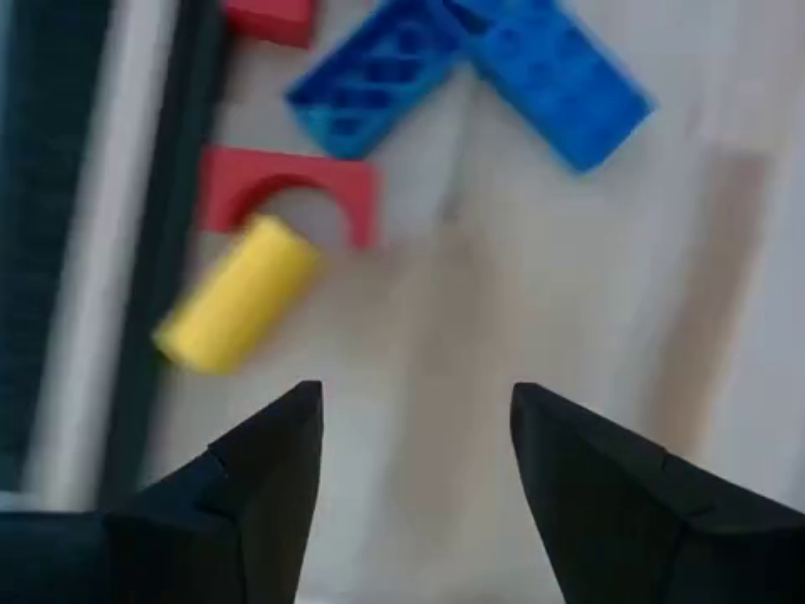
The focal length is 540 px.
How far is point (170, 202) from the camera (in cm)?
19.7
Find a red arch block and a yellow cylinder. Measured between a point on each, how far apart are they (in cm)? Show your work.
Red arch block: pixel (249, 173), depth ≈ 18.6 cm
Yellow cylinder: pixel (215, 328), depth ≈ 19.4 cm
Offset in the image plane ≈ 5.5 cm
Depth offset = 19.4 - 18.6 = 0.8 cm
Distance = √(offset in the image plane² + depth offset²) = √(5.5² + 0.8²) = 5.6 cm
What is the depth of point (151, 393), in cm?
21.2
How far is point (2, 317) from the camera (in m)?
0.213
